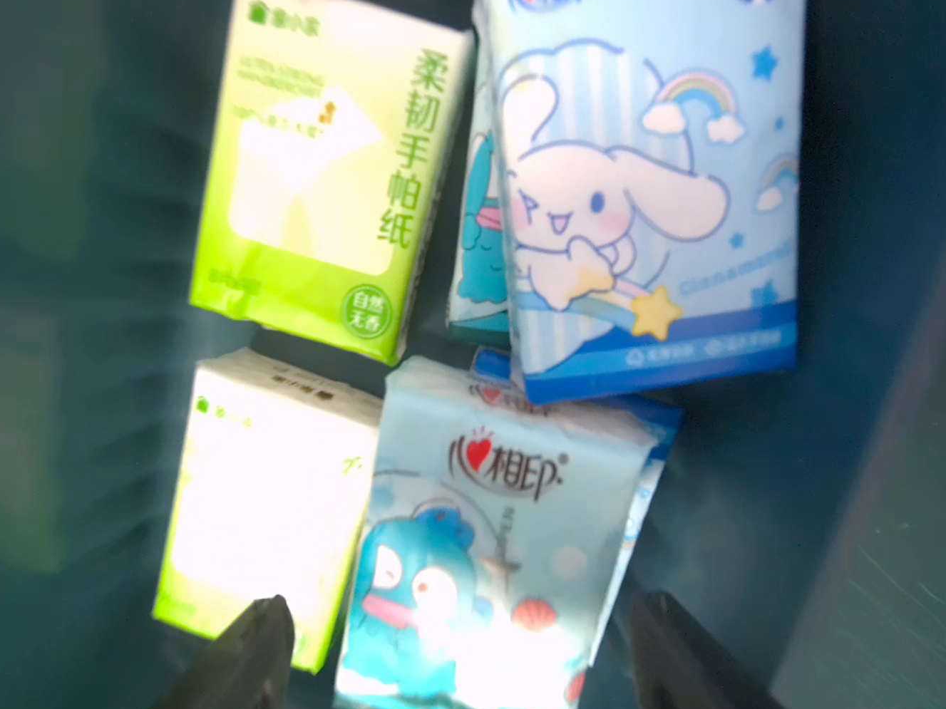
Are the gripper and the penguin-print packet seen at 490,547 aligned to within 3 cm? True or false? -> true
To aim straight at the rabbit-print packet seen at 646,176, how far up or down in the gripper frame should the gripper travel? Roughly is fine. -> To bring the jaws onto the rabbit-print packet seen at 646,176 vertically in the wrist view, the gripper should travel 8 cm up.
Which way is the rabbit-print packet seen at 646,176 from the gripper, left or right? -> With the gripper as reference, the rabbit-print packet seen at 646,176 sits to the right.
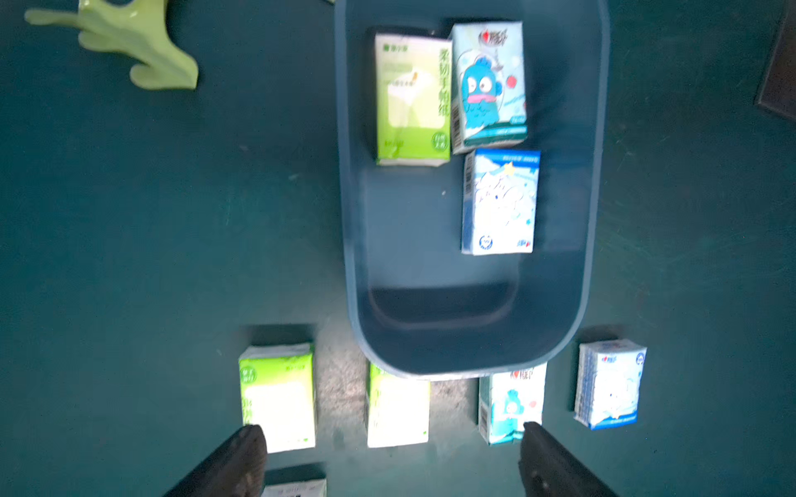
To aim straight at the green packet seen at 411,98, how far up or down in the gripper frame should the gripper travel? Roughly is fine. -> To bring the jaws onto the green packet seen at 411,98 vertically in the wrist view, the gripper should travel 10 cm up.
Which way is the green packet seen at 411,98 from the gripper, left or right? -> With the gripper as reference, the green packet seen at 411,98 sits to the right.
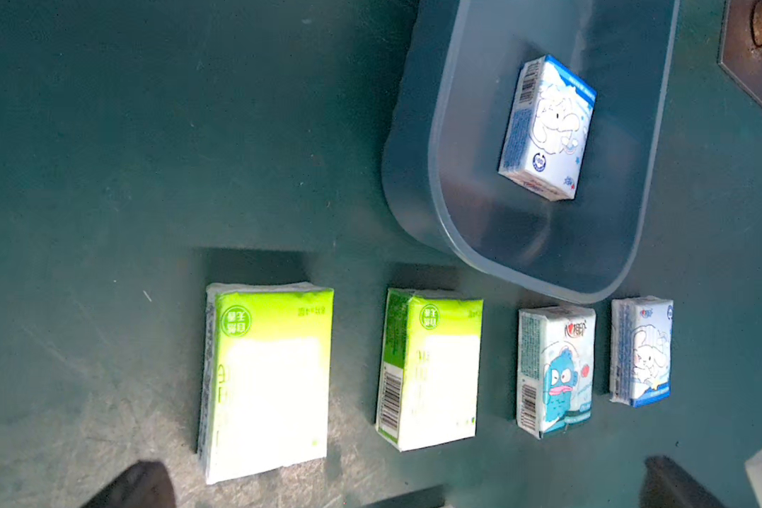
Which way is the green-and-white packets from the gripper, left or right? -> With the gripper as reference, the green-and-white packets sit to the left.
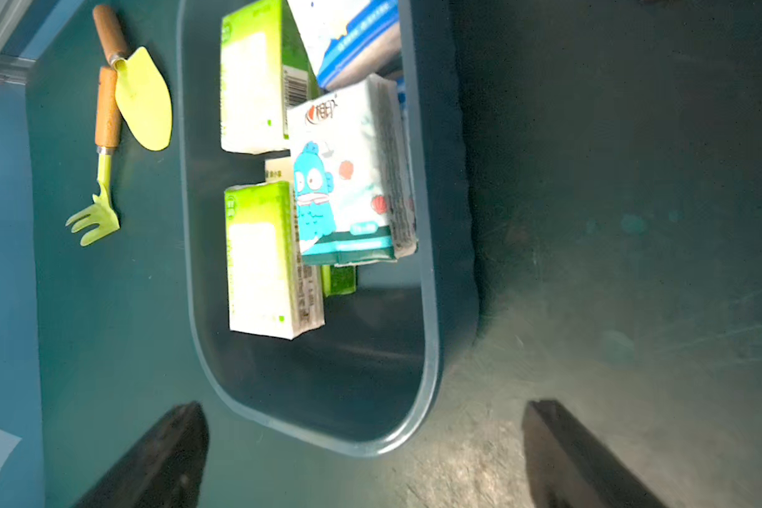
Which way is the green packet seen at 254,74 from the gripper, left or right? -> With the gripper as reference, the green packet seen at 254,74 sits to the left.
